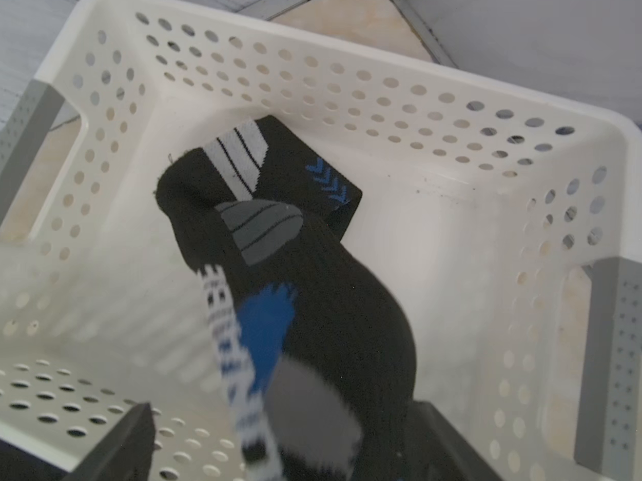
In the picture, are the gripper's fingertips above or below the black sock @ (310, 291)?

Below

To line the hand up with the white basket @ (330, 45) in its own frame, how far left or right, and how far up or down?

22 millimeters to the right; 80 millimeters up

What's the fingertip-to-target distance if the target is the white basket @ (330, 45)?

About 155 millimeters

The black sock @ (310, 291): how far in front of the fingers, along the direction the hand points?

About 66 millimeters

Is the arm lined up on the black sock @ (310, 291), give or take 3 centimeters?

Yes

